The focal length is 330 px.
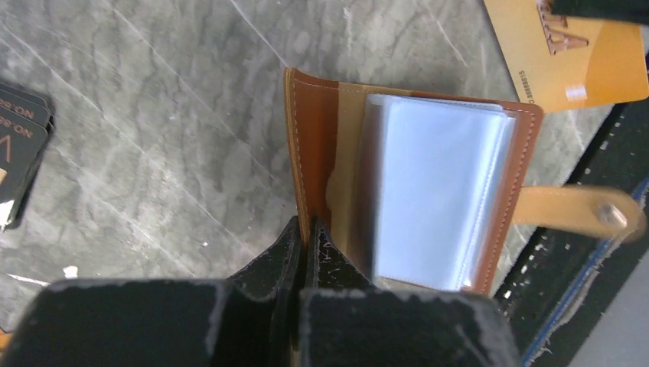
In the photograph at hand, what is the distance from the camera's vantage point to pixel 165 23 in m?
0.136

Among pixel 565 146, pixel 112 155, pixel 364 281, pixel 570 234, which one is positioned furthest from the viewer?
pixel 570 234

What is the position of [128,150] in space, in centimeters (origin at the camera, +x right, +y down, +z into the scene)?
(-8.6, -1.6, 14.5)

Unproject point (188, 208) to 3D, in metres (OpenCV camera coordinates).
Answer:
(-0.066, 0.011, 0.160)

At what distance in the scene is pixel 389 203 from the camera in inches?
6.42

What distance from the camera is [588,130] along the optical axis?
223 mm

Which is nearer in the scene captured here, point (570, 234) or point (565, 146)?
point (565, 146)

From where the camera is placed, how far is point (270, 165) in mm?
166

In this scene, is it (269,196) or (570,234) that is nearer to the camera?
(269,196)

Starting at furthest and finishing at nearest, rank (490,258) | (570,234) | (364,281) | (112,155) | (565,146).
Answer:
(570,234)
(565,146)
(490,258)
(112,155)
(364,281)

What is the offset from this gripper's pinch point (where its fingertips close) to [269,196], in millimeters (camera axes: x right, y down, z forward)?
(-22, -12, 21)

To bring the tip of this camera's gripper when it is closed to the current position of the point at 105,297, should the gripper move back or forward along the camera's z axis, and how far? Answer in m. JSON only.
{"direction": "back", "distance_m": 0.117}

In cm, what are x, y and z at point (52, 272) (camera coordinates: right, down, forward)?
(-12.5, 4.0, 15.1)

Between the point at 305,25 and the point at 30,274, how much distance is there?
16.9cm

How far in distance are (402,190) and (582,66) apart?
10.7 centimetres

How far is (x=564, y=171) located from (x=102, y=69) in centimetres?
27.7

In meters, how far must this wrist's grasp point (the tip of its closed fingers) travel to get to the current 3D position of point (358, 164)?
0.041

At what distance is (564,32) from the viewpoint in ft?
0.507

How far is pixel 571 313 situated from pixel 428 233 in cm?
20.2

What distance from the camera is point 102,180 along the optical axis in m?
0.146

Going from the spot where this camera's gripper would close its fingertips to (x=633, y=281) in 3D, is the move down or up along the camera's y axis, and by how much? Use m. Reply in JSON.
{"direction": "down", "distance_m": 0.066}

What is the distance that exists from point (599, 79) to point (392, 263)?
13.5 cm

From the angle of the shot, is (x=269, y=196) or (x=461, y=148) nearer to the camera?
(x=461, y=148)

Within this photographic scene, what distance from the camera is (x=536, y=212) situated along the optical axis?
190mm

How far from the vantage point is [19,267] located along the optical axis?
0.479 feet

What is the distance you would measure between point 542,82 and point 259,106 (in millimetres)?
150

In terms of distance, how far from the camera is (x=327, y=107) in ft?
0.476
